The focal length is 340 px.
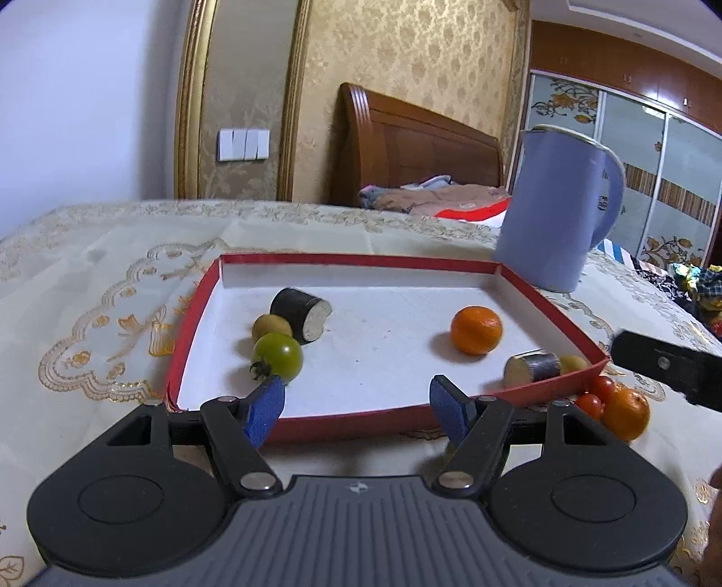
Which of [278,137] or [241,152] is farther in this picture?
[278,137]

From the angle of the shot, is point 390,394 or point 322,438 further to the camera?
point 390,394

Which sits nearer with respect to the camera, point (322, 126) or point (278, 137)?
point (278, 137)

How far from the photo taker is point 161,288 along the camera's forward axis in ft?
0.988

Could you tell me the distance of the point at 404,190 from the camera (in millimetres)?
1296

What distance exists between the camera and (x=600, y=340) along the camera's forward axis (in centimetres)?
32.1

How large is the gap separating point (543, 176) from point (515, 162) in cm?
337.1

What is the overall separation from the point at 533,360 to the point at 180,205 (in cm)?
62.2

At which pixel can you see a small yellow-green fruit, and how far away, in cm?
(270, 325), 23.2 cm

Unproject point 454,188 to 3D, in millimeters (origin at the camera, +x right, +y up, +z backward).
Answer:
(465, 536, -1526)

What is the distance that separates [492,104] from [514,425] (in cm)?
279.2

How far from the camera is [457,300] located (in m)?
0.353

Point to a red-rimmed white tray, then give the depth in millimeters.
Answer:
(288, 260), 321 millimeters

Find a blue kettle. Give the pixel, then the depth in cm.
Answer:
(554, 207), 40.2 cm

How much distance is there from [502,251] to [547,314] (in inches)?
7.68

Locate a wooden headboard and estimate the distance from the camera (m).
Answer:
(405, 139), 1.397 m

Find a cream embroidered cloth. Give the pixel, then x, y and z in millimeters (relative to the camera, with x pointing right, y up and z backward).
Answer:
(112, 288), at (-256, 12, -286)

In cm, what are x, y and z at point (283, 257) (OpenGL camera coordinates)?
(-7.2, 4.1, -31.9)

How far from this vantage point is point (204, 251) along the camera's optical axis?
0.386 m

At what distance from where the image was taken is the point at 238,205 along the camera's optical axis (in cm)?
59.2

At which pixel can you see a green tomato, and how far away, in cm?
(278,356), 20.0 cm

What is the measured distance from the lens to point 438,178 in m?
1.612

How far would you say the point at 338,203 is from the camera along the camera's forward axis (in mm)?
1283
